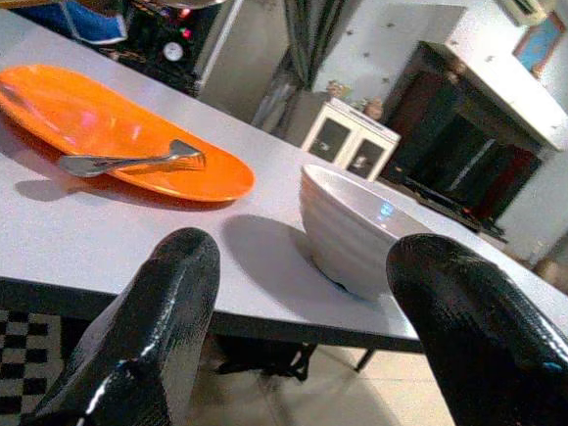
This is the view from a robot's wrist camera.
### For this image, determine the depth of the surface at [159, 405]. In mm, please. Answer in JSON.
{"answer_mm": 60}

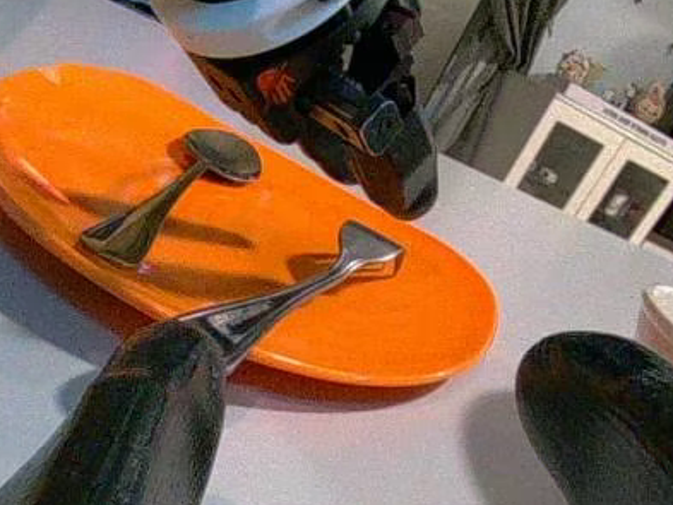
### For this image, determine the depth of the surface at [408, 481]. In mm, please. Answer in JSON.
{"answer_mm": 188}

